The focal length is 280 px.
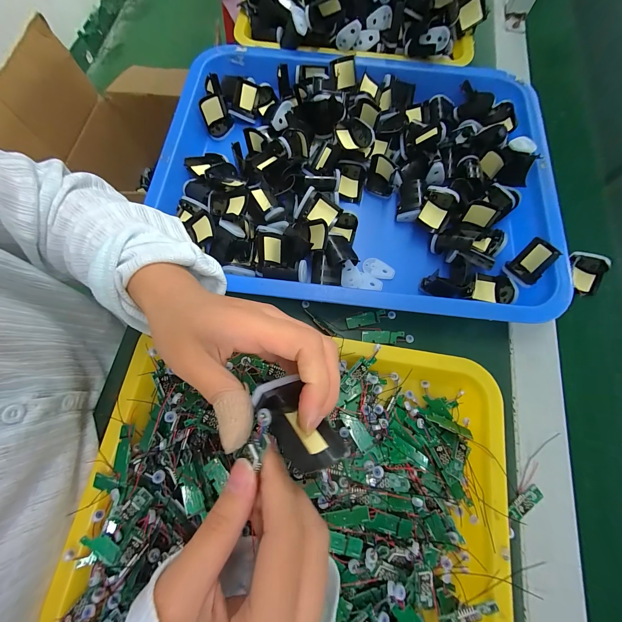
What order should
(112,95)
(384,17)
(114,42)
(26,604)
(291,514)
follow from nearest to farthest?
(291,514), (26,604), (384,17), (112,95), (114,42)

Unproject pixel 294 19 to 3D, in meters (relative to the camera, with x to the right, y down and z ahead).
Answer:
(-0.021, -0.369, 0.351)

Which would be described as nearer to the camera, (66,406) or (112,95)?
(66,406)

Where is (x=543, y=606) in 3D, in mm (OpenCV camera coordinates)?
(187, 238, 223)

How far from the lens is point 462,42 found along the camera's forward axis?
0.39 meters

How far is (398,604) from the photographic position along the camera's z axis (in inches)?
7.72

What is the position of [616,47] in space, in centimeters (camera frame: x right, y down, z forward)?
(80.2, -69.3, 72.8)

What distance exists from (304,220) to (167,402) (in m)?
0.22

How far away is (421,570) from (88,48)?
242.2cm

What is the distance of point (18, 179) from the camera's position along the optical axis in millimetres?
211

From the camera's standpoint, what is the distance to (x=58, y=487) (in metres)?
0.20

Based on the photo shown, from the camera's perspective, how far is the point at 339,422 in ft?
0.76

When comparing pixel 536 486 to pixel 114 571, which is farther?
pixel 536 486

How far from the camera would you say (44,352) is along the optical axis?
0.700ft

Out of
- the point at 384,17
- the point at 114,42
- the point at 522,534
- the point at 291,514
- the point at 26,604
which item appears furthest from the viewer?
the point at 114,42

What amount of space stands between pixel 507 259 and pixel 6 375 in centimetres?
44.6

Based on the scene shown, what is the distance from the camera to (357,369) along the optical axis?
9.58 inches

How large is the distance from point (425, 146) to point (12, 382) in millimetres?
431

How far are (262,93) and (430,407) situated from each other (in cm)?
44.0

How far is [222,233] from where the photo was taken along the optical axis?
0.30m

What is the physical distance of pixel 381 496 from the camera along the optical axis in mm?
211

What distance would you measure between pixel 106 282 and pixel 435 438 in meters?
0.28
